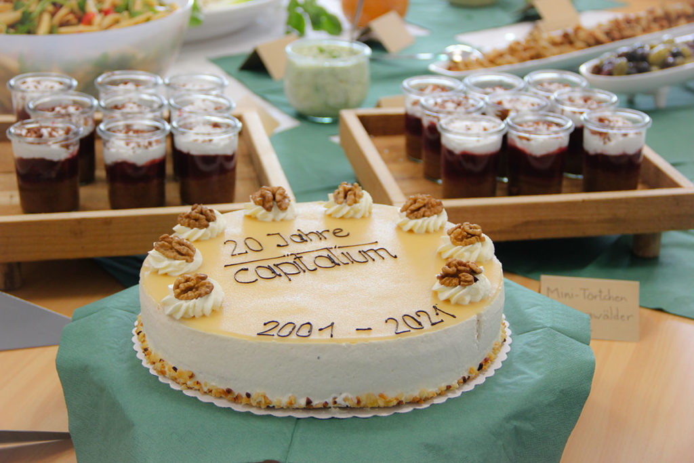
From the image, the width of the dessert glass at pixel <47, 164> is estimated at 5.6 centimetres.
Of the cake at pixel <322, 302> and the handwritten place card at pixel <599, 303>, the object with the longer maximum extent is the cake.
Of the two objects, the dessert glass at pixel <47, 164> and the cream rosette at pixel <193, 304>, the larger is the dessert glass.
